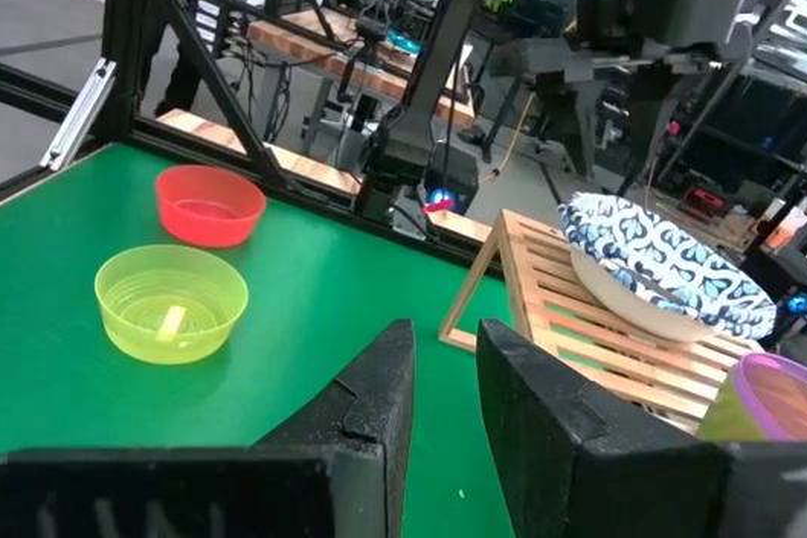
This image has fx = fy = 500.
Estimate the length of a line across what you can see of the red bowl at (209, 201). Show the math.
Actual size ≈ 11.5 cm
Edge pixels: (158, 199), (260, 214)
Size in the image = √((260 - 158)² + (214 - 199)²) = 103 px
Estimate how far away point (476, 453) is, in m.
0.45
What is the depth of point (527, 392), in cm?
7.6
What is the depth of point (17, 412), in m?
0.34
